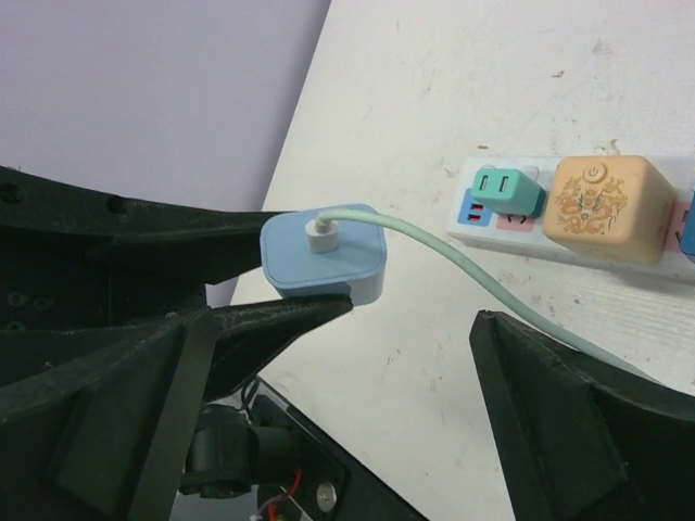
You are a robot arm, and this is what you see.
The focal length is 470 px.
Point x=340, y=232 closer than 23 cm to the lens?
Yep.
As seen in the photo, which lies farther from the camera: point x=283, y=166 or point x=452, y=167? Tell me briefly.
Point x=283, y=166 lies farther out.
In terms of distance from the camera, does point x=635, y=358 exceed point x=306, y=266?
Yep.
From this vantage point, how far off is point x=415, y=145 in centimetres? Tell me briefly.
About 54.6 cm.
